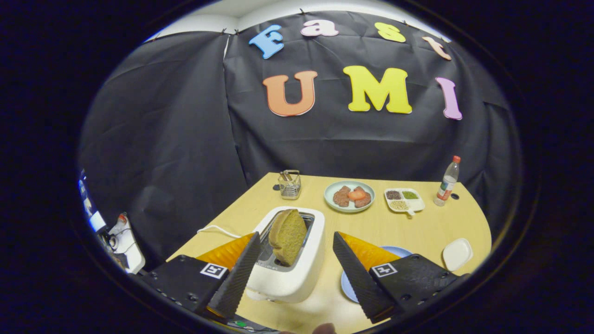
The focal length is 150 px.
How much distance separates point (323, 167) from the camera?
859 mm

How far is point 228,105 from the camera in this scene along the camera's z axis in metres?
0.79

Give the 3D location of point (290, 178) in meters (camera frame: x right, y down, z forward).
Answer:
(-0.045, 0.042, 0.607)

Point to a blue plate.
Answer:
[395, 251]

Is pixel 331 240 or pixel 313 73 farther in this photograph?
pixel 313 73

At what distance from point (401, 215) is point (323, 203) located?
1.020 ft

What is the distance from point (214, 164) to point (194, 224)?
1.467ft

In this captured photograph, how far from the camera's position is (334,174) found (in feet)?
2.81

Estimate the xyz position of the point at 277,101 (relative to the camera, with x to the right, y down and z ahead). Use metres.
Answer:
(-0.136, -0.451, 0.771)

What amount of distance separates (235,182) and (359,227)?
0.83 meters

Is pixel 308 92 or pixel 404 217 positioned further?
pixel 308 92

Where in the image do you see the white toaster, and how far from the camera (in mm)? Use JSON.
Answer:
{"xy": [292, 273], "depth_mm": 151}

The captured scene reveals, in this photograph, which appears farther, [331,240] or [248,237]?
[331,240]

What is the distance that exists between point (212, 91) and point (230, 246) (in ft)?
3.15

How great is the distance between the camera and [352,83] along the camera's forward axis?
622 mm

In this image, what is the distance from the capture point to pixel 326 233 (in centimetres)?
41.2

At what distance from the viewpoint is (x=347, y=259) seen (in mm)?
96

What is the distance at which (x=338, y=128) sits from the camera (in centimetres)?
74.9

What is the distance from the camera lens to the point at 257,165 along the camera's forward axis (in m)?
0.96
